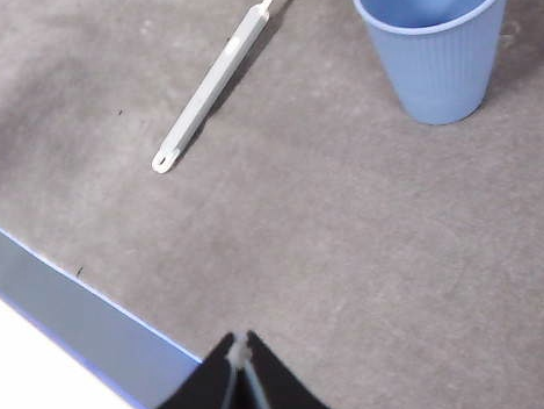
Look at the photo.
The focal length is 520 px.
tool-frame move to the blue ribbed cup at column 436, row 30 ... 0.100 meters right, 0.077 meters up and 0.173 meters forward
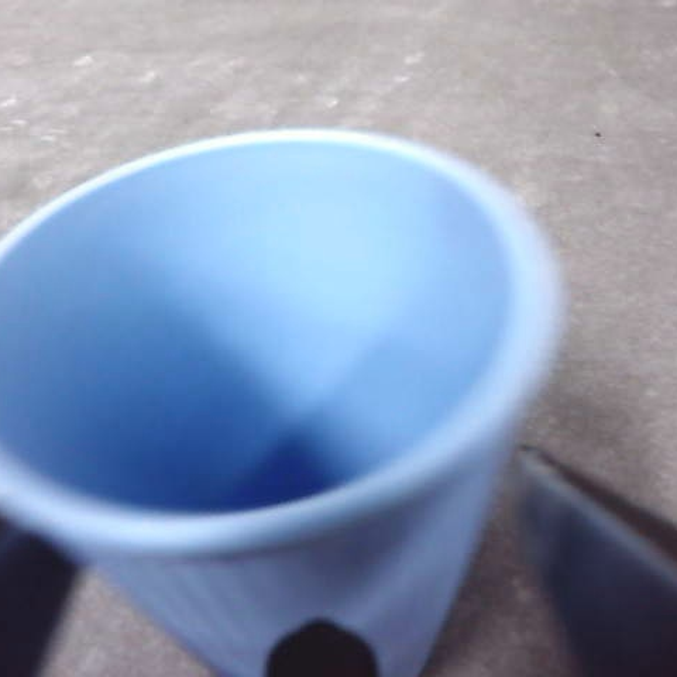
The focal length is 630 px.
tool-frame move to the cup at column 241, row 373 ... 0.015 meters left, 0.017 meters up and 0.006 meters forward
